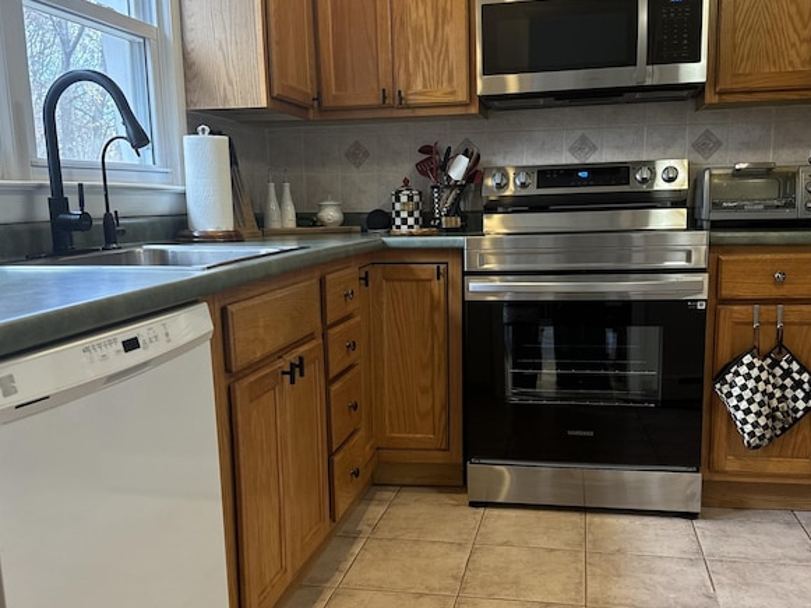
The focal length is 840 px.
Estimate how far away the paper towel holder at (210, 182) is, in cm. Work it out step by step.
Endpoints: (207, 126), (213, 239)
Actual size ≈ 36.7 cm
Size in pixels = √((213 - 207)² + (239 - 126)²) = 113 px
Distance from the camera = focal length · actual size / size in pixels = 840 · 36.7 / 113 = 272.8 cm
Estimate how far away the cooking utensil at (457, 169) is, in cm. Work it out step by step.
Endpoints: (464, 152), (451, 184)
Actual size ≈ 13.0 cm
Size in pixels = √((464 - 451)² + (184 - 152)²) = 35 px
Distance from the camera = focal length · actual size / size in pixels = 840 · 13.0 / 35 = 312.0 cm
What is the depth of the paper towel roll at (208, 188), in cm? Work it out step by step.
Endpoints: (204, 126), (211, 236)
Actual size ≈ 35.1 cm
Size in pixels = √((211 - 204)² + (236 - 126)²) = 110 px
Distance from the camera = focal length · actual size / size in pixels = 840 · 35.1 / 110 = 268.0 cm
